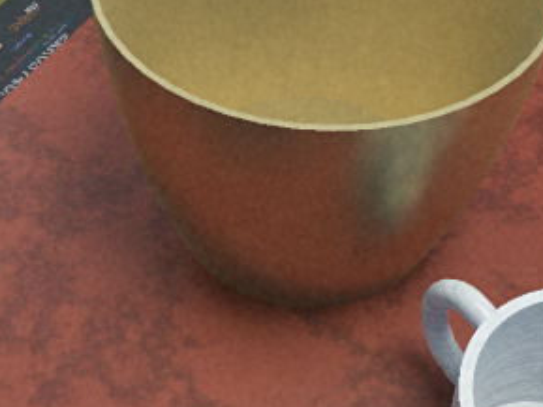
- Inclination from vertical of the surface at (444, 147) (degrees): 2
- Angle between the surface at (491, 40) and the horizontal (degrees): 83
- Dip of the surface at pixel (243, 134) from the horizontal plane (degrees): 89
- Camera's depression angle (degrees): 51
